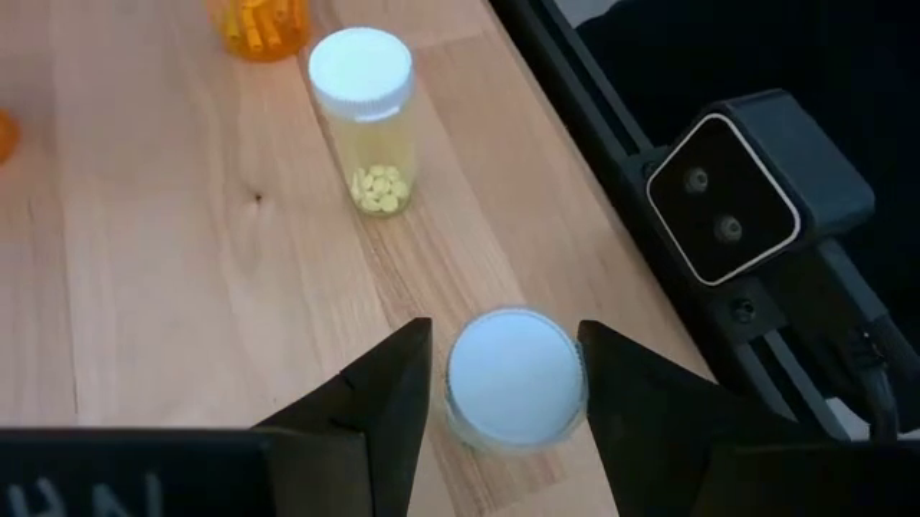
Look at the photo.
Which way should the orange bottle at (x=263, y=28) be pushed to move it toward the nearest side edge of the photo, right or left? left
A rangefinder aimed at the white cap at (x=360, y=66) accidentally measured the orange bottle at (x=263, y=28) instead. Is the resulting reading for the white cap at (x=360, y=66) too low or too high? too high
